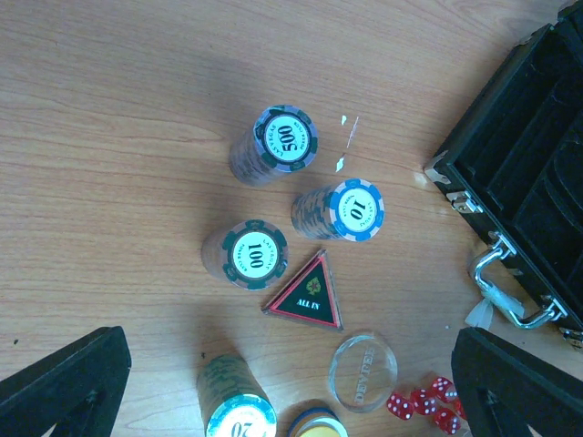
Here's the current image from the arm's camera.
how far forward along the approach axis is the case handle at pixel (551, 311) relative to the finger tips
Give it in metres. 0.207 metres.
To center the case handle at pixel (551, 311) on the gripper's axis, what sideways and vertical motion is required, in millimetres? Right: 258 millimetres, down: 157 millimetres.
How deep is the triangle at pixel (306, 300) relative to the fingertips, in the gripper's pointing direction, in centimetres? 15.6 centimetres.
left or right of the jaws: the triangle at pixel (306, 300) Right.
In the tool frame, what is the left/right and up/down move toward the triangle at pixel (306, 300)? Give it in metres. Right: 0.013 metres, down: 0.104 metres.
